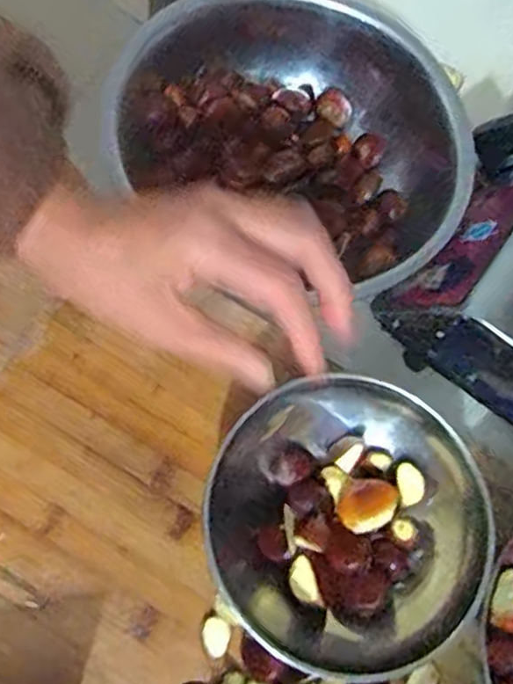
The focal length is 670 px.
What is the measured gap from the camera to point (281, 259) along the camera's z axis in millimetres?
290

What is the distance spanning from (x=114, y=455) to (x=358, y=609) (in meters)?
0.17

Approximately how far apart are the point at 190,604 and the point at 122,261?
0.21 meters

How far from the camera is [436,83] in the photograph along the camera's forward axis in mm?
466

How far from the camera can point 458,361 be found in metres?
0.42

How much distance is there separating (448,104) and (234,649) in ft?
1.23

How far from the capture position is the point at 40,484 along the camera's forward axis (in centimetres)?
39.3

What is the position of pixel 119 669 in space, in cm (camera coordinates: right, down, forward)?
(-7.6, 18.0, 37.0)

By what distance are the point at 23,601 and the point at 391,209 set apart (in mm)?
353

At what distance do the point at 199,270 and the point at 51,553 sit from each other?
0.668 feet

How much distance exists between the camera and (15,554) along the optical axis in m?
0.38

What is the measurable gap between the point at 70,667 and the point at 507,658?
0.23 meters

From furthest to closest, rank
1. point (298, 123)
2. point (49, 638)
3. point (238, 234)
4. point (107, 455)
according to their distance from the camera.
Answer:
point (298, 123)
point (107, 455)
point (49, 638)
point (238, 234)

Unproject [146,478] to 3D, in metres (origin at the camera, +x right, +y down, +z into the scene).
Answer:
(-0.067, 0.083, 0.406)

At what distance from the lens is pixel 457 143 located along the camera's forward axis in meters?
0.45

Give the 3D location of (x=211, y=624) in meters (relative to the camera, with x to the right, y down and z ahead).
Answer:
(-0.026, 0.159, 0.379)

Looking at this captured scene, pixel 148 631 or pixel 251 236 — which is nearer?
pixel 251 236

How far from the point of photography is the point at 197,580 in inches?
15.28

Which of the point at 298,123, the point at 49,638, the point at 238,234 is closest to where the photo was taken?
the point at 238,234

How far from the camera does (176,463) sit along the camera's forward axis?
41.1cm

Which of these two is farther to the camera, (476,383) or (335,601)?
(476,383)

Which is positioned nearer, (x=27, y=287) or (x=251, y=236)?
(x=251, y=236)

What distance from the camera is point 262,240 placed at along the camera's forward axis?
0.956ft
